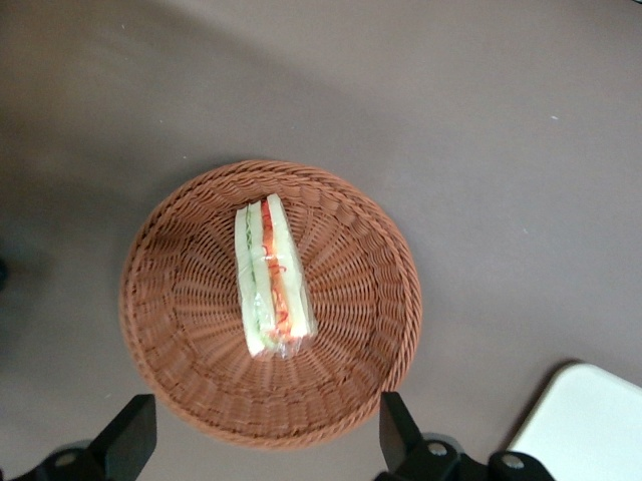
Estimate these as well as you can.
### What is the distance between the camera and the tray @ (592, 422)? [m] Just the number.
0.455

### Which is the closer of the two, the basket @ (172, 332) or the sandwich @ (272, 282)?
sandwich

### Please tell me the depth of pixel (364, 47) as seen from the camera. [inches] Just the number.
15.2

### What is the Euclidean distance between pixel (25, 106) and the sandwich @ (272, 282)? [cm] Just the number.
32.0

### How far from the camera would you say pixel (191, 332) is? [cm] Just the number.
42.1

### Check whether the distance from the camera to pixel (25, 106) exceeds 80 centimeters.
no

